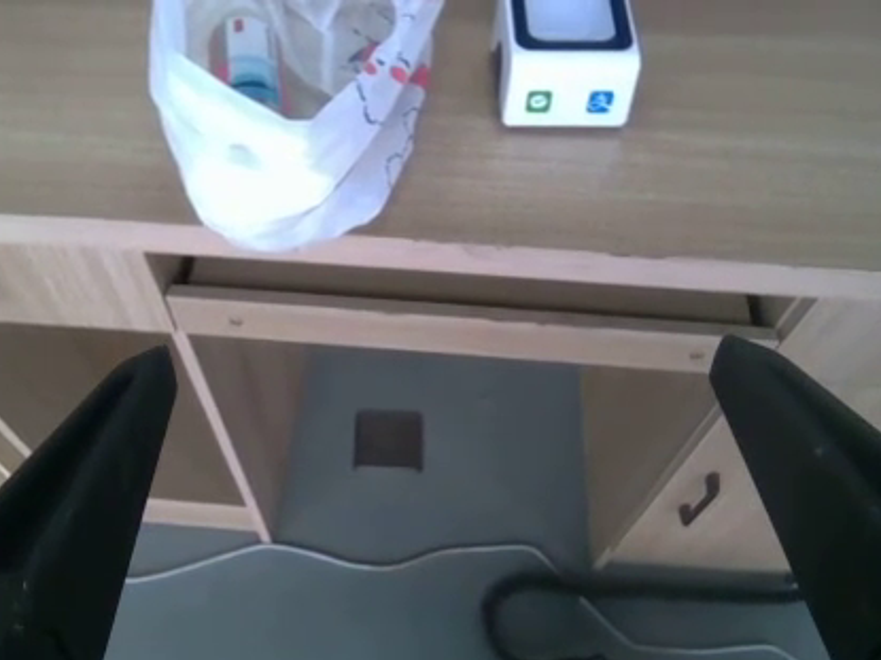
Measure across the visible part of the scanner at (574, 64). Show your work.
Physical size ~ 10.0 cm
Endpoints: (497, 64), (640, 64)
Size in pixels = 640 - 497 = 143 px
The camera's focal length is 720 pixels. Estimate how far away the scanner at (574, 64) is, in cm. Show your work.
Distance = focal length * physical size / size in pixels = 720 * 10.0 / 143 = 50.3 cm
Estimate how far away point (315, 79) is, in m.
0.57
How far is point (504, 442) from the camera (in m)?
1.21
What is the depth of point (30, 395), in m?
0.90
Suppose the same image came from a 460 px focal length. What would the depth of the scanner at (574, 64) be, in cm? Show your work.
Distance = focal length * physical size / size in pixels = 460 * 10.0 / 143 = 32.2 cm
